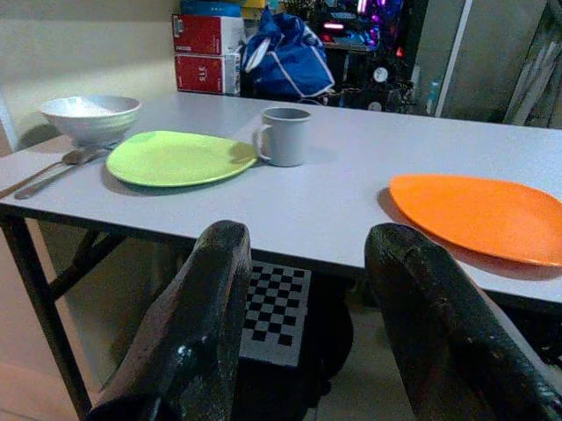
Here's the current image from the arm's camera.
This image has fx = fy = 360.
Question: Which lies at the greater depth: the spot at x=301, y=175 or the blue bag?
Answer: the blue bag

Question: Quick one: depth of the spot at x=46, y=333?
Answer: 59.8 cm

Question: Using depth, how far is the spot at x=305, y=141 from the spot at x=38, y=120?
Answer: 47.2 cm

